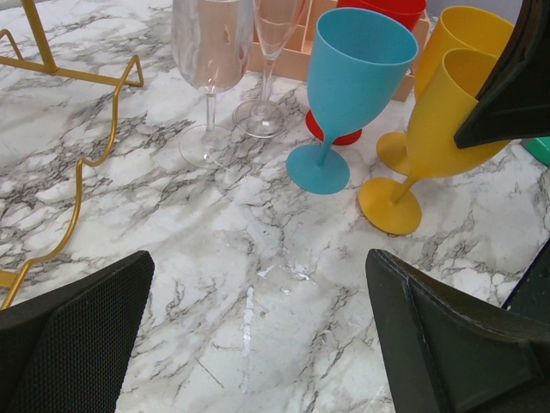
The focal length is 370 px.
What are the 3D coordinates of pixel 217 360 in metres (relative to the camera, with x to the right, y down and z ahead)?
(-0.046, 0.123, 0.296)

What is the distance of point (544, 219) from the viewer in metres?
0.442

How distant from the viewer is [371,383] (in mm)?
303

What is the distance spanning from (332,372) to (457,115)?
22.4 cm

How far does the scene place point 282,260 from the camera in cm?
35.8

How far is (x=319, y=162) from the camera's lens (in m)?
0.426

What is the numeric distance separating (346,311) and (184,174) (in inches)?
8.56

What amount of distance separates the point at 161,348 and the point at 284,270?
0.126m

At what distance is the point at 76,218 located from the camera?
33.6cm

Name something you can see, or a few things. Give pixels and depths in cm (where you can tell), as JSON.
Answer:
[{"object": "rack", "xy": [81, 172], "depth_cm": 33.0}, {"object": "yellow wine glass", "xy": [442, 129]}, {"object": "blue glass", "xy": [356, 77]}]

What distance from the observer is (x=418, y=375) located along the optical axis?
0.097 m

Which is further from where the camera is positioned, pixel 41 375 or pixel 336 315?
pixel 336 315

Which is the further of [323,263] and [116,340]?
[323,263]

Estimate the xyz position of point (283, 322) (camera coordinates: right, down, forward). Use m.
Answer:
(0.007, 0.101, 0.322)

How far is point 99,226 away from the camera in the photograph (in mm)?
348

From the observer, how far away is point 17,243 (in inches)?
12.84

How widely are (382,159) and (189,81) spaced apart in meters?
0.251

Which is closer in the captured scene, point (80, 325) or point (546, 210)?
point (80, 325)
